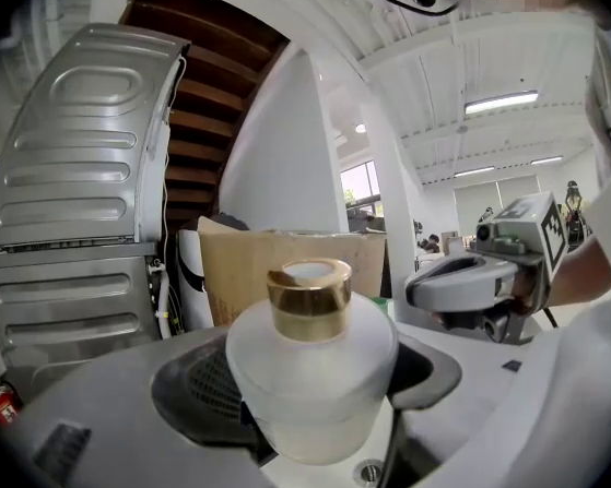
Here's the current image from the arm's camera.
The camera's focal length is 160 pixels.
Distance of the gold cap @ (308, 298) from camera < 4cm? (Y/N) N
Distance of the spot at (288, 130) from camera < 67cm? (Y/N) N
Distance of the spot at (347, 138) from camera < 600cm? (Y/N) Y
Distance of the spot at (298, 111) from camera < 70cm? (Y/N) N
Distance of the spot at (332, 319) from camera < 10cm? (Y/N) Y
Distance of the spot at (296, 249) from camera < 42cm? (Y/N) Y
